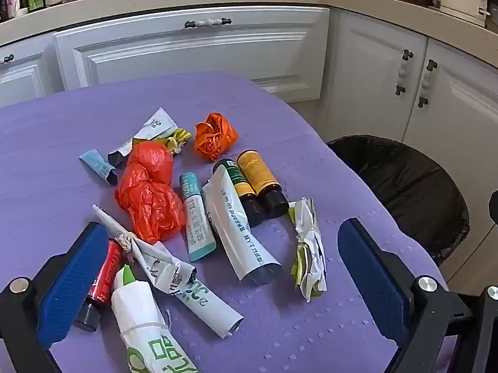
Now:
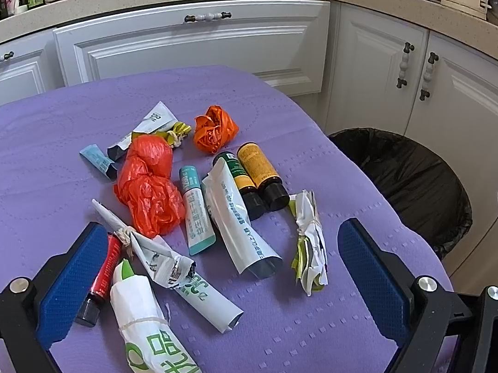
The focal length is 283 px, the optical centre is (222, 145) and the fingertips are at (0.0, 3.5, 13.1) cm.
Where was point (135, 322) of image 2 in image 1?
[136, 327]
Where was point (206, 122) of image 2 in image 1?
[206, 129]
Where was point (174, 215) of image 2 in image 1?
[174, 221]
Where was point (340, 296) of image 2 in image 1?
[338, 302]
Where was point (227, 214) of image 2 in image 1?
[227, 221]
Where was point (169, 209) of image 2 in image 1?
[169, 216]
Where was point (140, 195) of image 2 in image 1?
[141, 202]
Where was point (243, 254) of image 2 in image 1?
[243, 261]
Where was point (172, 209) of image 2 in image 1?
[173, 215]
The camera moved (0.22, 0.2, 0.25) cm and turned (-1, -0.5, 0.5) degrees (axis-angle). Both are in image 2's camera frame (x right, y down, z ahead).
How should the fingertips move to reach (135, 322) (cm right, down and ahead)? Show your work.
In image 1: (136, 327)
Lens distortion: too large to triangulate
Estimated depth ≈ 13.0 cm
Right of the camera ≈ -4.9 cm
Down from the camera ≈ 9.9 cm
Offset = (right, down, depth) - fingertips = (-4.9, 9.9, 13.0) - (0.0, 3.5, 13.1) = (-4.9, 6.4, -0.1) cm
Is that point where the fingertips would close? no
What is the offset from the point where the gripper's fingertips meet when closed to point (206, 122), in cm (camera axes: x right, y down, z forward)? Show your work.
In image 1: (206, 129)
Lens distortion: small
Without the rotation = (206, 129) rotated by (1, 0.5, -0.5) degrees = (208, 124)
Parallax in x = 208 - 206 = 2 px, too small to triangulate
Estimated depth ≈ 29.4 cm
Right of the camera = (x - centre x) × depth / focal length = (206 - 222) × 29.4 / 283 = -1.7 cm
Down from the camera = (y - centre y) × depth / focal length = (122 - 145) × 29.4 / 283 = -2.4 cm
Offset = (right, down, depth) - fingertips = (-1.7, -2.4, 29.4) - (0.0, 3.5, 13.1) = (-1.7, -5.9, 16.3) cm
Is that point where the fingertips would close? no
